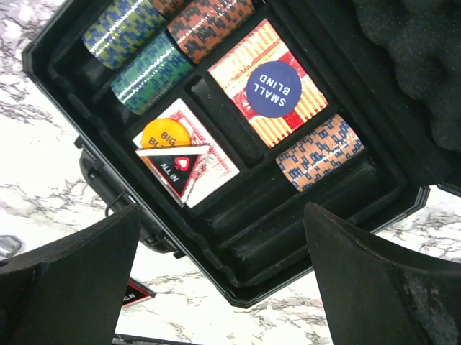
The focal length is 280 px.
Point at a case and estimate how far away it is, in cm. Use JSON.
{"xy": [242, 235], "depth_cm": 29.2}
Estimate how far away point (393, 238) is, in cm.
30.1
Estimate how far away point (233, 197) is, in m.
0.296
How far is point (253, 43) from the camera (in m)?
0.240
